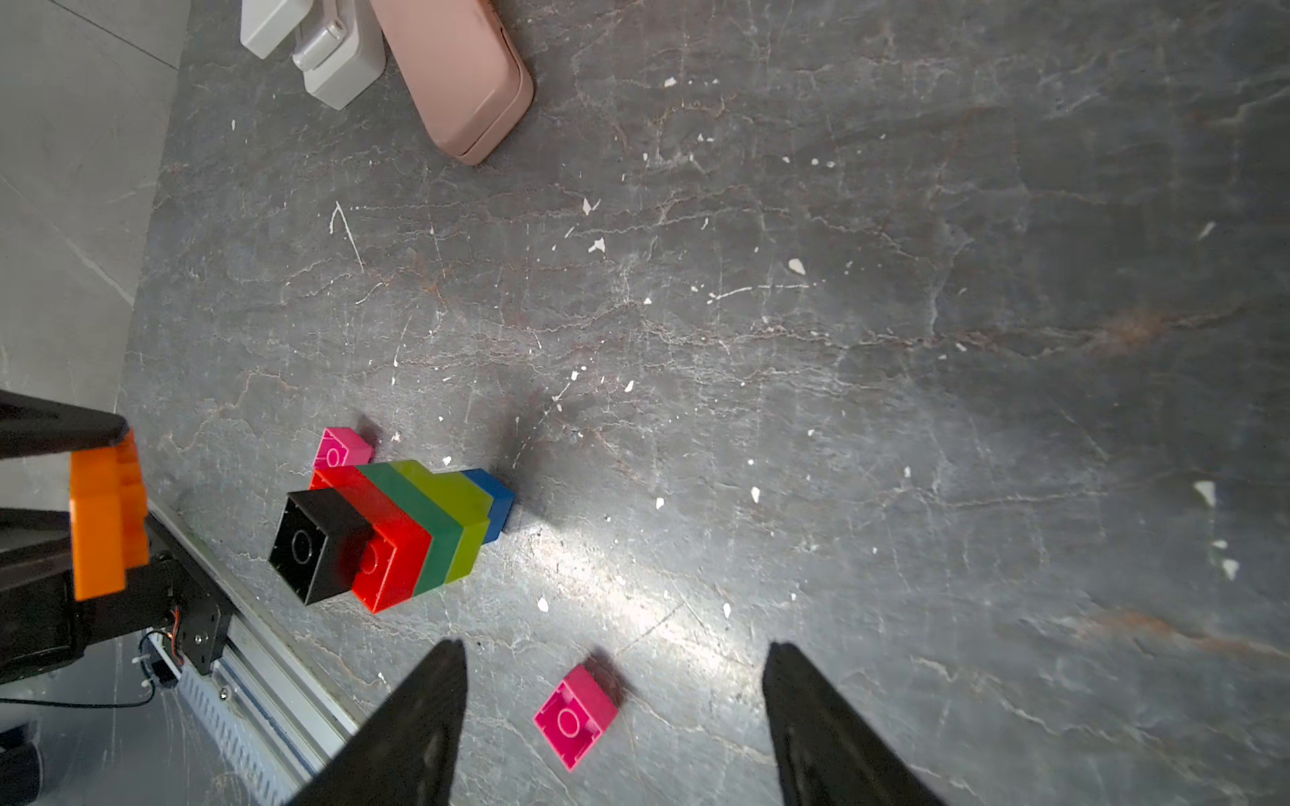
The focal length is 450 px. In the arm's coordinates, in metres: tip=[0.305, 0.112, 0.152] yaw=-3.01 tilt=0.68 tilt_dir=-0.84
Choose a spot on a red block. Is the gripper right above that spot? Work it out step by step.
Red block: at (392, 530)
Spot straight below the gripper: (743, 537)
Offset right in the image ≈ -0.141 m
Offset up in the image ≈ 0.006 m
Image right, in the arm's axes = (cos(yaw), sin(yaw)) = (cos(-3.01), sin(-3.01)) = (-0.991, -0.131)
Image up, in the arm's axes = (-sin(yaw), cos(yaw)) = (0.131, -0.991)
Move = offset right * image right + offset up * image up = -0.141 * (-0.991, -0.131) + 0.006 * (0.131, -0.991) = (0.141, 0.013) m
Target = tip + move = (0.305, 0.112) + (0.141, 0.013) = (0.446, 0.125) m
Length of the move = sqrt(0.141^2 + 0.013^2) = 0.142 m
Lined up (within 0.02 m)? 0.142 >= 0.02, so no
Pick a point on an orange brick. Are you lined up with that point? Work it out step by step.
Orange brick: at (105, 516)
Spot straight below the gripper: (743, 537)
Offset right in the image ≈ -0.164 m
Offset up in the image ≈ 0.021 m
Image right, in the arm's axes = (cos(yaw), sin(yaw)) = (cos(-3.01), sin(-3.01)) = (-0.991, -0.131)
Image up, in the arm's axes = (-sin(yaw), cos(yaw)) = (0.131, -0.991)
Move = offset right * image right + offset up * image up = -0.164 * (-0.991, -0.131) + 0.021 * (0.131, -0.991) = (0.165, 0.001) m
Target = tip + move = (0.305, 0.112) + (0.165, 0.001) = (0.470, 0.113) m
Length of the move = sqrt(0.165^2 + 0.001^2) = 0.165 m
Lined up (within 0.02 m)? 0.165 >= 0.02, so no
